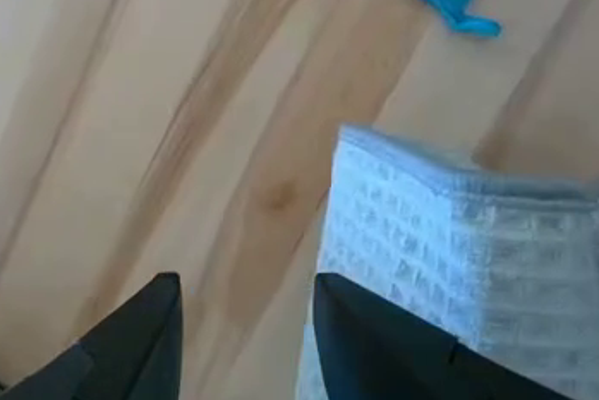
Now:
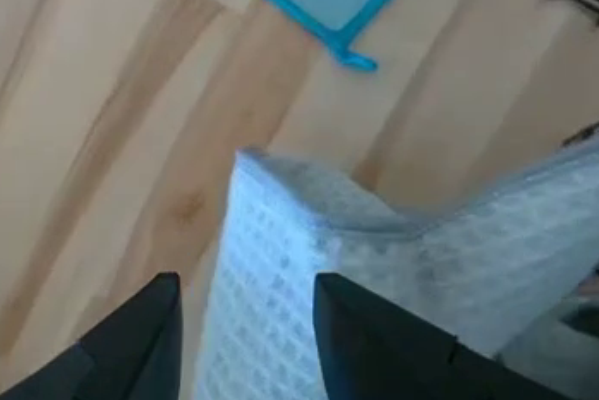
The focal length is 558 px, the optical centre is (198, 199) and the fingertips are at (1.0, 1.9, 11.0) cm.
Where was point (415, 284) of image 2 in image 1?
[594, 269]
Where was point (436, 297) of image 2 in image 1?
out of view
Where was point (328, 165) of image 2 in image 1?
[444, 144]
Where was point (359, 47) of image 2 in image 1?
[478, 8]
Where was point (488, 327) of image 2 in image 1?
out of view
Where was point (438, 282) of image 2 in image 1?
out of view
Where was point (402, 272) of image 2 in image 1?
[580, 251]
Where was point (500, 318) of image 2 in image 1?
out of view
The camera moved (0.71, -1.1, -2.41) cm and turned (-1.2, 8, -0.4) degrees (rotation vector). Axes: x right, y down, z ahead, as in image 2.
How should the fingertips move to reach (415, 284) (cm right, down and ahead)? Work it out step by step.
Same point in image 1: (594, 269)
Lens distortion: small
Corrected for the turn = (594, 269) rotated by (1.2, -8, 0.4) degrees = (486, 254)
Disparity in x = 486 - 415 = 71 px
Pixels from centre = 486 - 198 = 288 px
Depth = (focal length · move right - pixels from centre · move ahead) / disparity = (558 · 0.71 - 288 · (-2.41)) / 71 = (396.18 - (-694.08)) / 71 = 1090.26 / 71 = 15.4 cm
Right of the camera = (x - centre x) · depth / focal length = (415 - 198) · 15.4 / 558 = 6.0 cm
Down from the camera = (y - centre y) · depth / focal length = (284 - 199) · 15.4 / 558 = 2.3 cm
Offset = (right, down, depth) - fingertips = (6.0, 2.3, 15.4) - (1.0, 1.9, 11.0) = (5.0, 0.4, 4.4) cm
Between the fingers? no
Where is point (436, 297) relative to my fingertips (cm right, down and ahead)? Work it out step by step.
Same point in image 1: out of view, so can't triangulate
Depth by eye ≈ 15.3 cm
Right of the camera = (x - centre x) · depth / focal length = (436 - 198) · 15.3 / 558 = 6.5 cm
Down from the camera = (y - centre y) · depth / focal length = (297 - 199) · 15.3 / 558 = 2.7 cm
Offset = (right, down, depth) - fingertips = (6.5, 2.7, 15.3) - (1.0, 1.9, 11.0) = (5.5, 0.8, 4.3) cm
Between the fingers? no
